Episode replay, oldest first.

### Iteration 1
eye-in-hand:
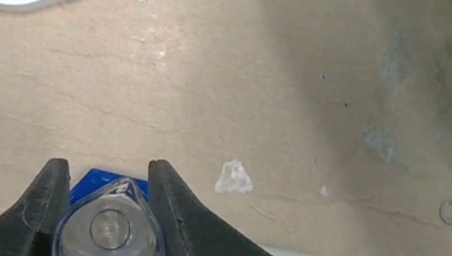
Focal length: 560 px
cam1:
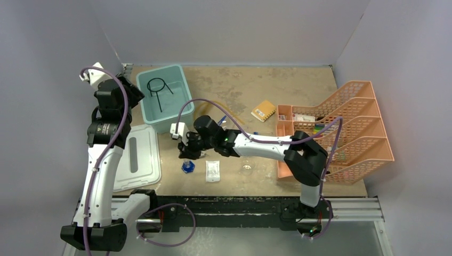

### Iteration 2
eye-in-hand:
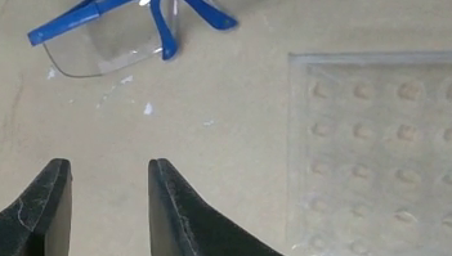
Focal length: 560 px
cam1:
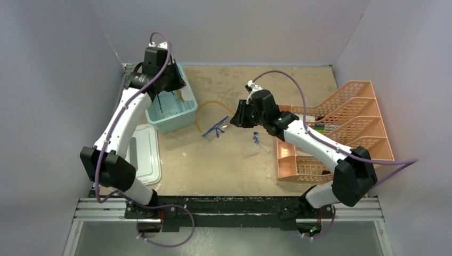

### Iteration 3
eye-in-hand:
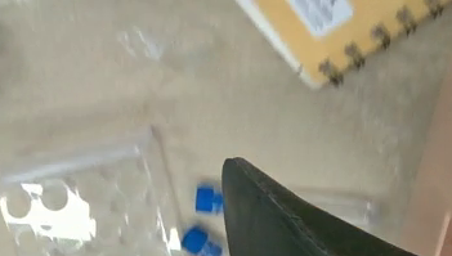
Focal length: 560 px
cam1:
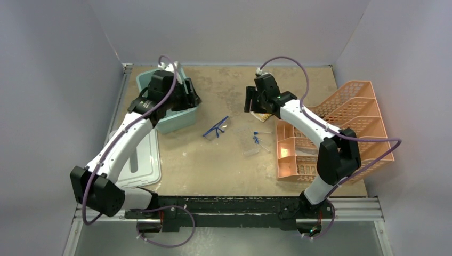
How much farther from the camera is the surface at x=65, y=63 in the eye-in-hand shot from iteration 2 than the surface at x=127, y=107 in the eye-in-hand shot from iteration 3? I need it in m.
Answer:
0.058 meters.
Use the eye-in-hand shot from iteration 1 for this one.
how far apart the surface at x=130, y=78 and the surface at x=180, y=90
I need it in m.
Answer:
About 0.025 meters.
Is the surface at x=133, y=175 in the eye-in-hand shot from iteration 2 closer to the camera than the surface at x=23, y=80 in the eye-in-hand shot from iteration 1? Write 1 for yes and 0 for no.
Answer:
0
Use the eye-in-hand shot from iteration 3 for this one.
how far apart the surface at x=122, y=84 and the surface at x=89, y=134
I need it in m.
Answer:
About 0.032 meters.
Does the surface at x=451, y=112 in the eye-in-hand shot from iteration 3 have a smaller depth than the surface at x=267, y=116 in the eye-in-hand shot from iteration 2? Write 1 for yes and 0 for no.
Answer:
1
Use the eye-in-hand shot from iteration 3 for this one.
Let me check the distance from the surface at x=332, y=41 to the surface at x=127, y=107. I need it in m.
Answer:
About 0.101 meters.
